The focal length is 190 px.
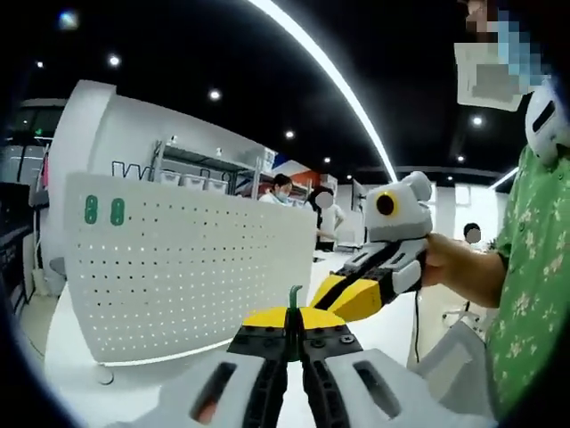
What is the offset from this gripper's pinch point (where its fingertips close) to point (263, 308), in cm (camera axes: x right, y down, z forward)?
(-7.4, 20.9, 36.8)

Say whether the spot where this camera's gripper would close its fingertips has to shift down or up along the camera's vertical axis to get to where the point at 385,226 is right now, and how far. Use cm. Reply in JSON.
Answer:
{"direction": "up", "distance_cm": 4.2}

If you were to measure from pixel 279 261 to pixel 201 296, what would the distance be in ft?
0.819

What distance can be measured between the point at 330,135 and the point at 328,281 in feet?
13.028

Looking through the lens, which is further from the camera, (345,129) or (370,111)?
(345,129)

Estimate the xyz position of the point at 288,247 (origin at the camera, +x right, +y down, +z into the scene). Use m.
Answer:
(-0.006, 0.087, 0.562)

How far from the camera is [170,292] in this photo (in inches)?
11.44

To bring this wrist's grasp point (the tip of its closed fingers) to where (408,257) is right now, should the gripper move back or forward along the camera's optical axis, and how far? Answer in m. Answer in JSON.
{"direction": "forward", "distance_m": 0.018}

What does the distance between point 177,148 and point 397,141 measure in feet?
13.284

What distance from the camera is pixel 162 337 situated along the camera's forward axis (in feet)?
0.860

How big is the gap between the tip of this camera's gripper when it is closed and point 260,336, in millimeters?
56

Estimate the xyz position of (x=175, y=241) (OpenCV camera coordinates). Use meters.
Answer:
(-0.212, 0.042, 0.302)

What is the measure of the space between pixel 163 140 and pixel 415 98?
340.8 centimetres

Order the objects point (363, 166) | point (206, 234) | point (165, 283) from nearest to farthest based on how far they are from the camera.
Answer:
point (165, 283) → point (206, 234) → point (363, 166)

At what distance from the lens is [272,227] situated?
505 millimetres

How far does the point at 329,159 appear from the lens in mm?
4837

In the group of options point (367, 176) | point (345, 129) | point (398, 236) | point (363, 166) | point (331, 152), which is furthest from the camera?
point (367, 176)

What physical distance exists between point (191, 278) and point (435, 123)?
3888mm

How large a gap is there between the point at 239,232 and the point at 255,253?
0.077 metres

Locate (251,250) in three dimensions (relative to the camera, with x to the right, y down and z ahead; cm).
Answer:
(-9.4, 7.8, 45.3)

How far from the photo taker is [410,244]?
0.541 feet

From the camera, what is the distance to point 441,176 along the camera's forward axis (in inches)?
166.57

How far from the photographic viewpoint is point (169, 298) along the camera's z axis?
0.287m

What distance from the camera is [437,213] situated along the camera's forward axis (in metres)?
4.291

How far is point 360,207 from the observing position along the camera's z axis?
2.266 m

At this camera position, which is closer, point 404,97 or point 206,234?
point 206,234

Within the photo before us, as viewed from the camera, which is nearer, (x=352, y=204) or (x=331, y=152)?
(x=352, y=204)
